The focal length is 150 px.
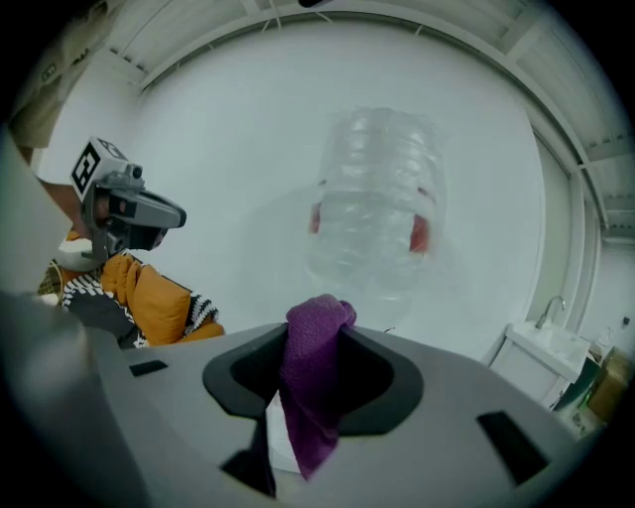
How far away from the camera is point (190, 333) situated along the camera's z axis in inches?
20.50

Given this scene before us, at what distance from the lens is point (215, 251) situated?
2.024 ft

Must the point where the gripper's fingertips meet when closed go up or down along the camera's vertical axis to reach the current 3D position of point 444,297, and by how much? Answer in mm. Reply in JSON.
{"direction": "down", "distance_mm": 135}

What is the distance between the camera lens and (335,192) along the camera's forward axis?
23.6 centimetres

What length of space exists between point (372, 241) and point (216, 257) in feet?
2.262

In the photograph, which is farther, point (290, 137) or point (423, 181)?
point (290, 137)

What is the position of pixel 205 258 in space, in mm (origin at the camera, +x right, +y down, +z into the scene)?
(-544, 29, 628)

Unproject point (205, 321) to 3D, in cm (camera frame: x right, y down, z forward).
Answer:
(-56.5, 35.1, 61.2)

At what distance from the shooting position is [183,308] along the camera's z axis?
0.519 meters

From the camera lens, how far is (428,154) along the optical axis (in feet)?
0.629

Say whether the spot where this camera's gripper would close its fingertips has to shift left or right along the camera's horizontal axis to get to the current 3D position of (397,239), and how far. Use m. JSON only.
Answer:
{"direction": "right", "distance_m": 0.115}

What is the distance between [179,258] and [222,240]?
355 mm

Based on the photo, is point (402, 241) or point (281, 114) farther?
point (281, 114)

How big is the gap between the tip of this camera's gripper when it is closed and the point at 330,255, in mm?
142

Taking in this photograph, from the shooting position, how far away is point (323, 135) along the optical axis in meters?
0.515

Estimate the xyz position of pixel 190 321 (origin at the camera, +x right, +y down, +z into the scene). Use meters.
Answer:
(-0.624, 0.340, 0.560)

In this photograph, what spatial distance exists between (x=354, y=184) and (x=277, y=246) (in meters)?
0.430

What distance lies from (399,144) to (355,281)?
0.221 m

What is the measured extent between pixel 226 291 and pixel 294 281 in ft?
1.132

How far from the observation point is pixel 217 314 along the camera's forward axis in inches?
25.74

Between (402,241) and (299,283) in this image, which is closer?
(402,241)

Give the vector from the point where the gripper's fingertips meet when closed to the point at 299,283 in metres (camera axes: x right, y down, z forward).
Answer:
(-0.066, 0.067, 0.467)

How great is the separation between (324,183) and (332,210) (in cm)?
6.6

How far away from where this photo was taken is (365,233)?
7.93 inches

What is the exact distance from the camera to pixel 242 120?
55.0 centimetres
